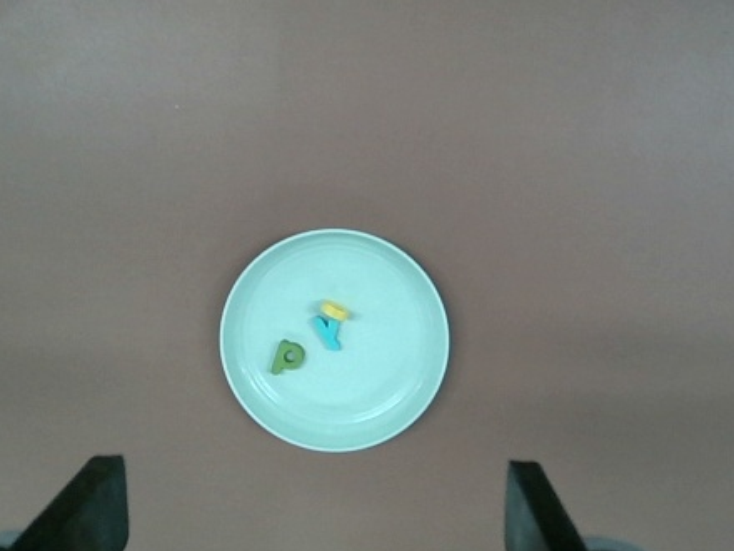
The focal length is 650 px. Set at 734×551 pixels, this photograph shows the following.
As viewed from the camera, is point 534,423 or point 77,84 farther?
point 534,423

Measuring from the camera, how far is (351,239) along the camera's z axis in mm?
551

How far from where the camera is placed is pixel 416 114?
549 mm

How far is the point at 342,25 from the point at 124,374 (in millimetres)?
369

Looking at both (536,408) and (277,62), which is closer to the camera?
(277,62)

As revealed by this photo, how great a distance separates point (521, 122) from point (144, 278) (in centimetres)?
36.0

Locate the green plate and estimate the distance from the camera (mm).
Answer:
[394, 396], 586 mm

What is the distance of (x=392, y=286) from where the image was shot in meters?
0.567

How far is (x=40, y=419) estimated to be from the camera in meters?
0.605

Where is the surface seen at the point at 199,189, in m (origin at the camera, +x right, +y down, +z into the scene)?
(-0.147, -0.076, 0.564)

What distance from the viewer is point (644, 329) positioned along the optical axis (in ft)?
1.901

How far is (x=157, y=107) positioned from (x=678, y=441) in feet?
1.820

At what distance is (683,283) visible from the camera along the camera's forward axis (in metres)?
0.572

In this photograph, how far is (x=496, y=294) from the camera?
1.889 ft

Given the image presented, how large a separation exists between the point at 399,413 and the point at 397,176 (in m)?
0.209

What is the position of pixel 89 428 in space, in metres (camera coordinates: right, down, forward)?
(-0.259, 0.142, 0.606)

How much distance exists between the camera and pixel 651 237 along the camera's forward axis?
0.565 meters
